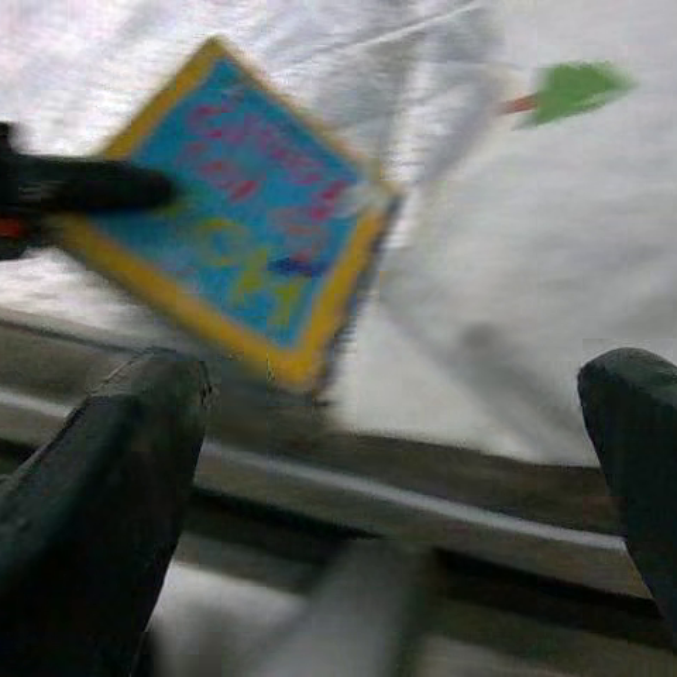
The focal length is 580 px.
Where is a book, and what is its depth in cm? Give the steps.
Position in the image: (258, 260)
Endpoints: (123, 131), (360, 290)
Size in the image = sqrt((360 - 123)^2 + (290 - 131)^2) = 285 px
True size ≈ 15.9 cm
Distance = focal length * true size / size in the image = 580 * 15.9 / 285 = 32.4 cm
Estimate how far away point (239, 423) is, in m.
0.35
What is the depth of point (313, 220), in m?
0.36
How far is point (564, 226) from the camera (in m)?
0.24
